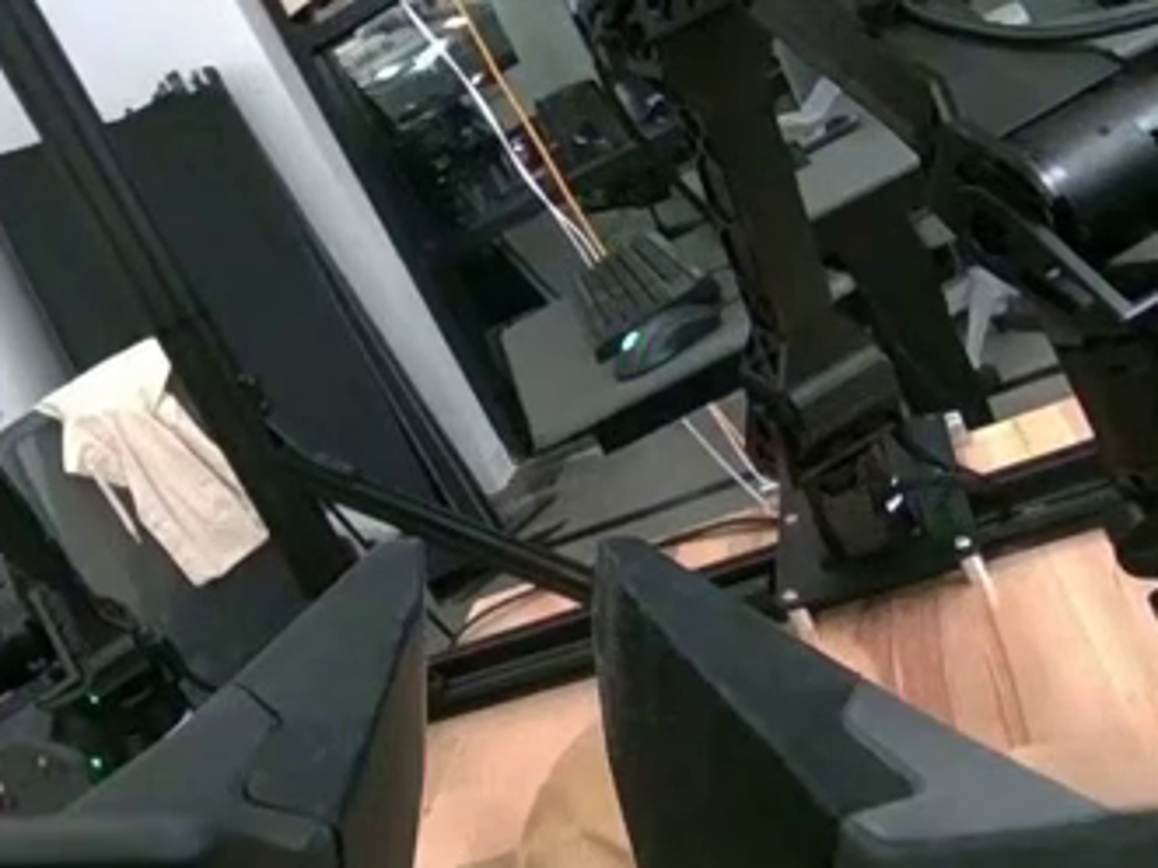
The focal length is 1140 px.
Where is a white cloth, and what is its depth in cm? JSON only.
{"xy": [134, 442], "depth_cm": 202.6}
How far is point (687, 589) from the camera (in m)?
0.092
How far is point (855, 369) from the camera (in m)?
0.676
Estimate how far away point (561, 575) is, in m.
0.782
